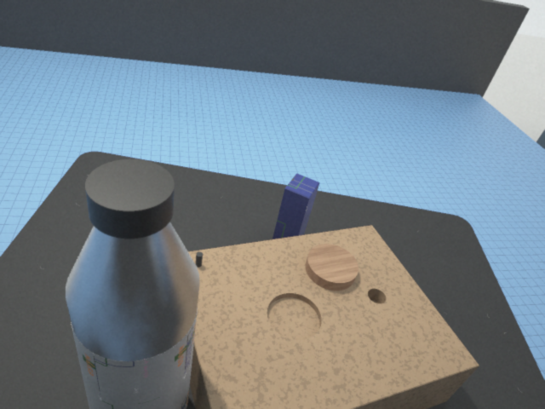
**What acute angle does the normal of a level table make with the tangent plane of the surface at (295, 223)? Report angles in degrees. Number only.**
0

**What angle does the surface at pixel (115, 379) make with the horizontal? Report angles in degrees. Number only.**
90

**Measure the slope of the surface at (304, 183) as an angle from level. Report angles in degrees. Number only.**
0

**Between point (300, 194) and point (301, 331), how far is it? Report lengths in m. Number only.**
0.11

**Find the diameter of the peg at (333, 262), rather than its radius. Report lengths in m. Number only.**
0.04

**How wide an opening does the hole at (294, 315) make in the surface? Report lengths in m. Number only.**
0.04

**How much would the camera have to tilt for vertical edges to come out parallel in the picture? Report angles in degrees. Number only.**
39

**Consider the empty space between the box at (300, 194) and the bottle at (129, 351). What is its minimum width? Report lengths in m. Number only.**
0.14

